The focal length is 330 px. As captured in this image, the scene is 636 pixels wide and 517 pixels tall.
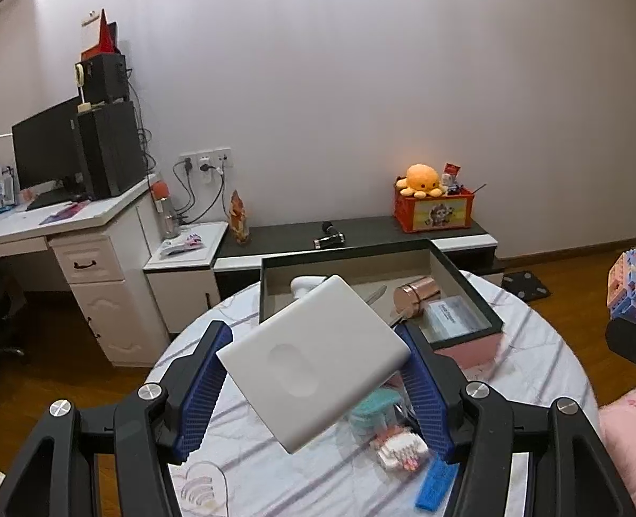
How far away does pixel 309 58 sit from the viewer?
1.19m

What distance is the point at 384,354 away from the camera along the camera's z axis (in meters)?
0.09

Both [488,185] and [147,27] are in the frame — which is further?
[488,185]

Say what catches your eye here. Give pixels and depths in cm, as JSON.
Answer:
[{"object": "flat white smooth plastic slab", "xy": [315, 365], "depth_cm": 9.1}]

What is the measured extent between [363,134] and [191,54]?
84.7 cm

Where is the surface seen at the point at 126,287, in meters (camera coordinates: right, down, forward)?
(-0.702, 0.115, 1.054)

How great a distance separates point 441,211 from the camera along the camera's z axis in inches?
52.52

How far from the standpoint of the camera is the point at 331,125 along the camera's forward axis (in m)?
1.34

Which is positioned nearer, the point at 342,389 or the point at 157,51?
the point at 342,389

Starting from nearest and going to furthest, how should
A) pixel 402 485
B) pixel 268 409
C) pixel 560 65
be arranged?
pixel 268 409 < pixel 402 485 < pixel 560 65

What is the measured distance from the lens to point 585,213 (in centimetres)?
162.8

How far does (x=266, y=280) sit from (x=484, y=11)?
159.9 centimetres

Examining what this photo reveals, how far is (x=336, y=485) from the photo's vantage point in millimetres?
245

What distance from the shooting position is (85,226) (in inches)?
36.06

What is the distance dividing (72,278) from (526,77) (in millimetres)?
2267

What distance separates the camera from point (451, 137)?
4.561 feet

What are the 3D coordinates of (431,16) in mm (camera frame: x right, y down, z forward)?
(521, -1072, 1104)

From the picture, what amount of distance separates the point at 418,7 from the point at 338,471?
1602 millimetres
